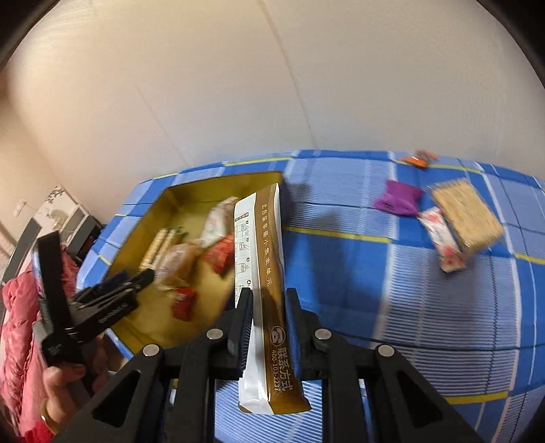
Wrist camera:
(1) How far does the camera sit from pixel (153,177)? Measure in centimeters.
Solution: ~69.4 cm
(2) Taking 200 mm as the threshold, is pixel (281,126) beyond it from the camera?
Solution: Yep
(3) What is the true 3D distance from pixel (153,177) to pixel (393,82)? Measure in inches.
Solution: ~31.3 in
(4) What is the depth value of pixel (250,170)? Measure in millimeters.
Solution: ~393 mm
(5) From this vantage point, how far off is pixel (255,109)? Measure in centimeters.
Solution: ~36.4 cm
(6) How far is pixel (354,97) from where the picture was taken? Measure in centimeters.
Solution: ~27.3 cm
